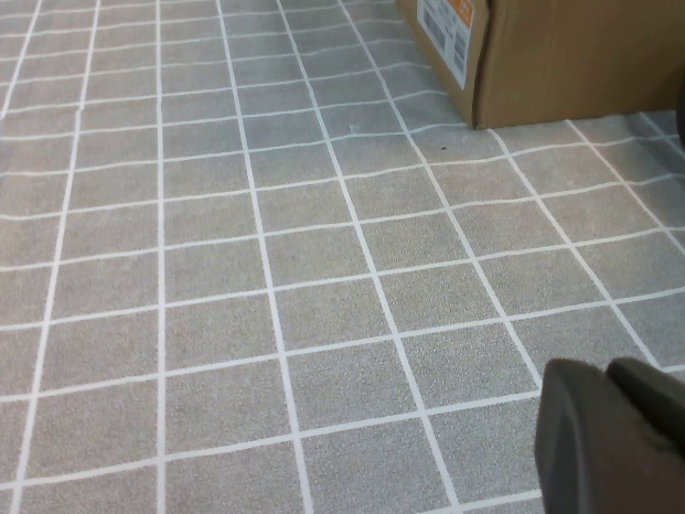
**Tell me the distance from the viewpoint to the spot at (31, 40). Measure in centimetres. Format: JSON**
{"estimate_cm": 53.2}

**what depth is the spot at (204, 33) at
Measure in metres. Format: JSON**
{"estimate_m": 0.532}

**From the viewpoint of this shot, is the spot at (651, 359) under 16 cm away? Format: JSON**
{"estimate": false}

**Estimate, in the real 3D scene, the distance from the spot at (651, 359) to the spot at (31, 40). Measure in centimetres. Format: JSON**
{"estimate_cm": 49.7}

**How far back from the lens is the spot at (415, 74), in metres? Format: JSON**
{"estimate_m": 0.471}

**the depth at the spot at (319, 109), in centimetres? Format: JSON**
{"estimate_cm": 43.9}

